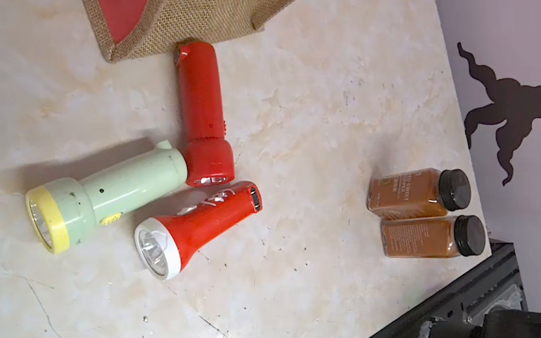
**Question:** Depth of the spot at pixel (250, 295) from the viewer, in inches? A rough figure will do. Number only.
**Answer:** 15

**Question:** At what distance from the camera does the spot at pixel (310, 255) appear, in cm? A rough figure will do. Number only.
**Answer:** 44

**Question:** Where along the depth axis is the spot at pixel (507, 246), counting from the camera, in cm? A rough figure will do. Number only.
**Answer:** 77

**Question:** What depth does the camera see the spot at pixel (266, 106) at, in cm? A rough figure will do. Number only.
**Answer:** 43

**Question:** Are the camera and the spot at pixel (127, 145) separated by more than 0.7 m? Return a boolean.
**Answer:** false

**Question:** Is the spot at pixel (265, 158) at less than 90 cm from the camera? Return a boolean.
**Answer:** true

